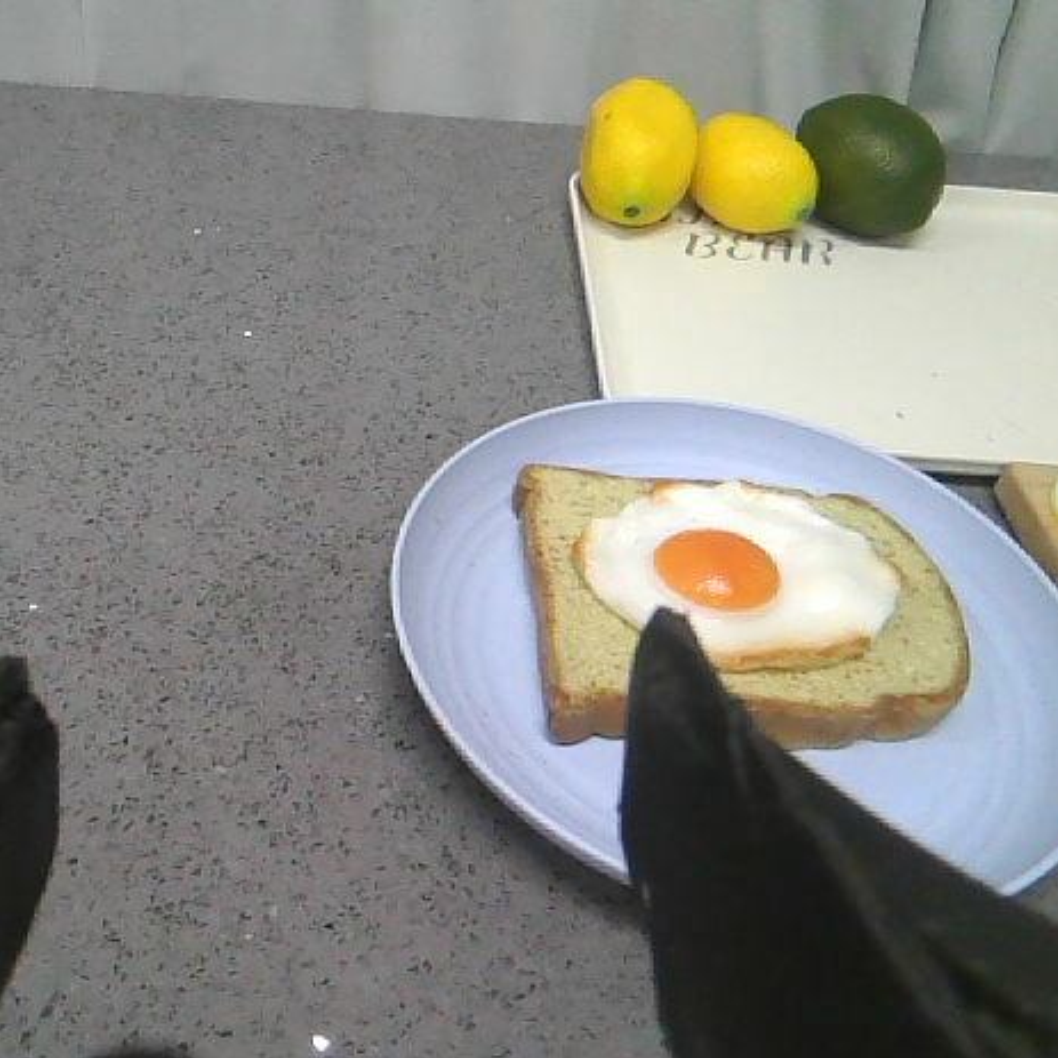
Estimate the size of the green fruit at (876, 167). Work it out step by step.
Physical size ~ 7.7 cm
Endpoints: (857, 94), (893, 234)
Size in pixels = sqrt((893 - 857)**2 + (234 - 94)**2) = 145 px
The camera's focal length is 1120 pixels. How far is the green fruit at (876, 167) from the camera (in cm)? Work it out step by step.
Distance from the camera = focal length * physical size / size in pixels = 1120 * 7.7 / 145 = 59.5 cm
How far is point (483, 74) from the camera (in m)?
0.72
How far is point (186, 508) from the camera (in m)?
0.44
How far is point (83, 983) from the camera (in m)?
0.30
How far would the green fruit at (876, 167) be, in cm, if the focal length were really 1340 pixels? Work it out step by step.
Distance from the camera = focal length * physical size / size in pixels = 1340 * 7.7 / 145 = 71.2 cm
